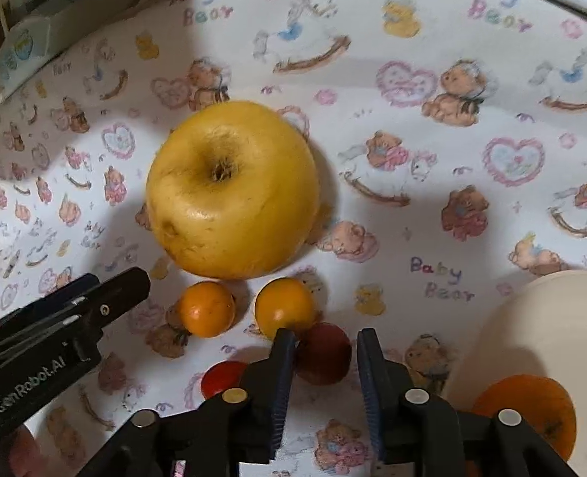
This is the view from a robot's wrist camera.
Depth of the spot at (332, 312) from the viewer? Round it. About 0.15 metres
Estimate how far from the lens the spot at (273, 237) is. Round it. About 0.13 metres
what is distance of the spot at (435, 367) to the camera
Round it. About 0.12 metres
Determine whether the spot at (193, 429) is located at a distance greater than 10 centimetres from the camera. No
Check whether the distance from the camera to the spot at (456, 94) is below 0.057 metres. No
